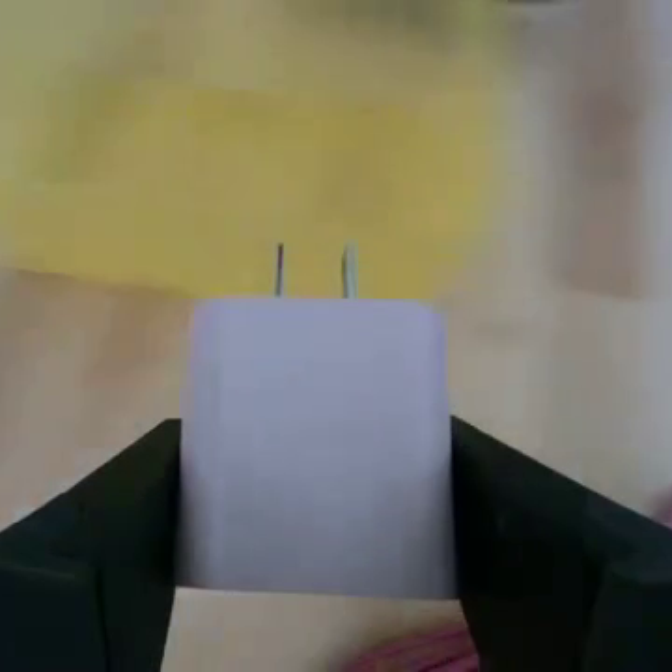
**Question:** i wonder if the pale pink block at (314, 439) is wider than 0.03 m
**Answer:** Yep

